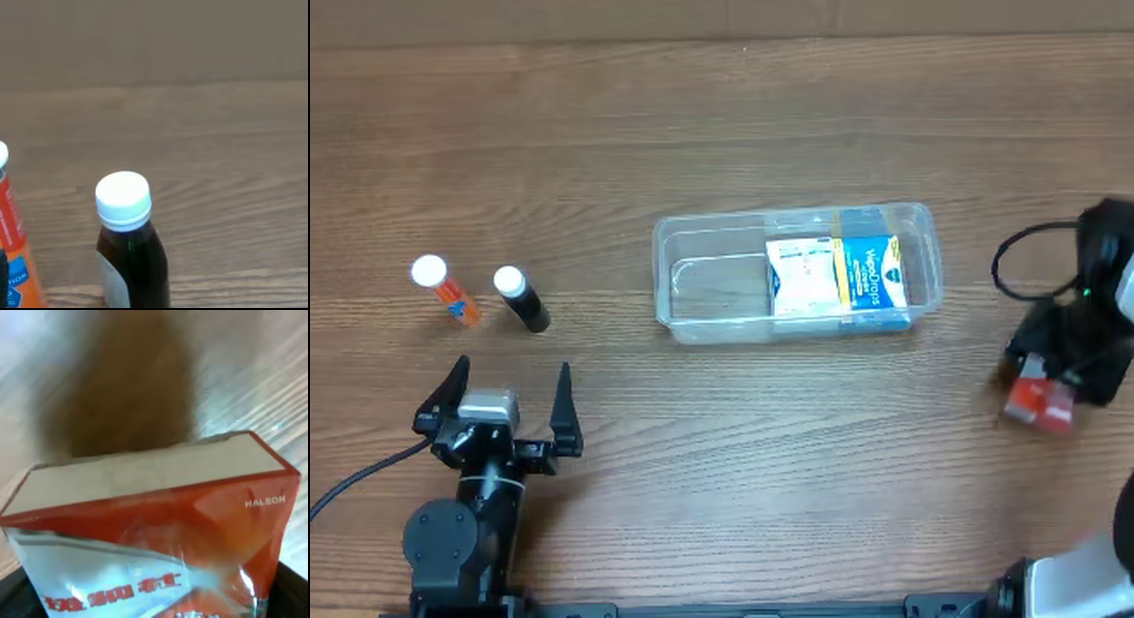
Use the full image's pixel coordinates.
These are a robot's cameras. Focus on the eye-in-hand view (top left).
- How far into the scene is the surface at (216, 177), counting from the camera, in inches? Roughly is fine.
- 16 in
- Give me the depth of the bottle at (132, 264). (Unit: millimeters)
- 228 mm
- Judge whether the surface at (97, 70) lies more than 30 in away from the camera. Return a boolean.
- false
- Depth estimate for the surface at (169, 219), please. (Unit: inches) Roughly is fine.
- 14 in
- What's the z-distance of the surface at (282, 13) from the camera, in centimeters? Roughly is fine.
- 55 cm
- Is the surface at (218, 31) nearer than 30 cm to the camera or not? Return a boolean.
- false
